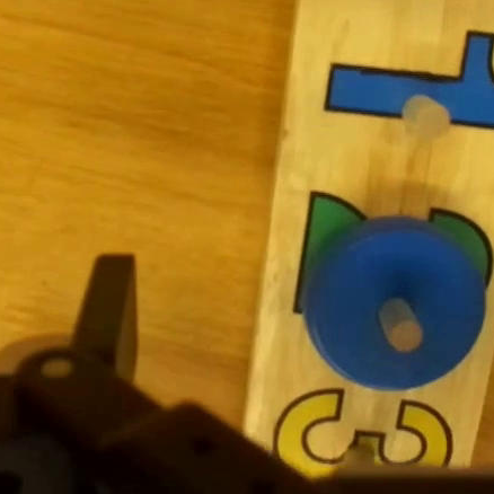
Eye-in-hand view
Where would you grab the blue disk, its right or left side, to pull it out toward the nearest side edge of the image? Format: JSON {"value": "right"}
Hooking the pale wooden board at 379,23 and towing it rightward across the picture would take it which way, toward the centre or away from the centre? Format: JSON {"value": "away from the centre"}
